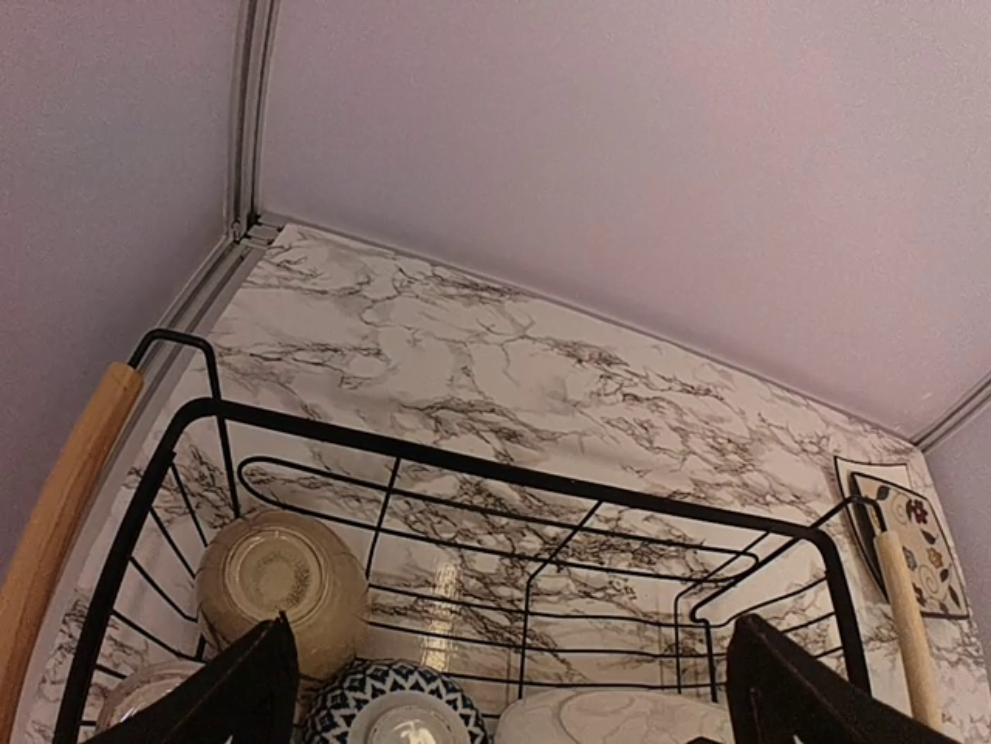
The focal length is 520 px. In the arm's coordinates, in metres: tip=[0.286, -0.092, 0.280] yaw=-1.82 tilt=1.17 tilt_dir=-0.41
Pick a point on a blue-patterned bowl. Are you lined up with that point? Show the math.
Blue-patterned bowl: pixel (380, 701)
Spot straight below the gripper: (383, 713)
Gap right in the picture ≈ -0.002 m
Gap up in the picture ≈ 0.007 m
Picture right, in the arm's axes = (cos(yaw), sin(yaw)) = (cos(-1.82), sin(-1.82)) = (-0.247, -0.969)
Picture up, in the arm's axes = (-sin(yaw), cos(yaw)) = (0.969, -0.247)
Move = gap right · picture right + gap up · picture up = -0.002 · (-0.247, -0.969) + 0.007 · (0.969, -0.247) = (0.007, 0.000) m
Target = tip + move = (0.286, -0.092) + (0.007, 0.000) = (0.293, -0.092) m
Distance to move = √(0.007² + 0.000²) = 0.007 m
Lined up (within 0.02 m)? 0.007 < 0.02, so yes
